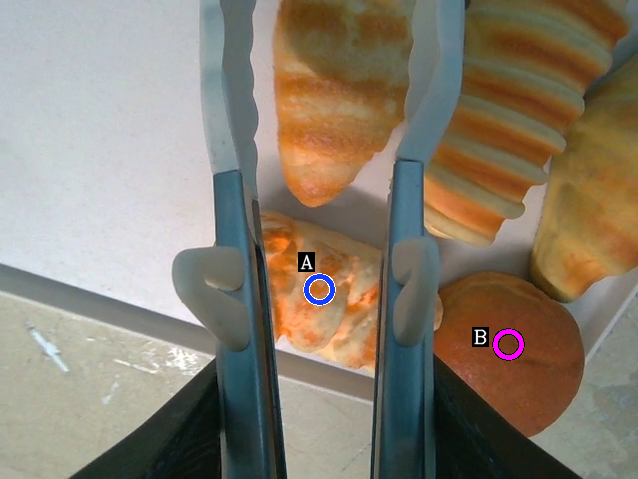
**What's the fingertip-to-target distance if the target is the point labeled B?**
12.9 centimetres

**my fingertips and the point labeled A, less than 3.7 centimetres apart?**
No

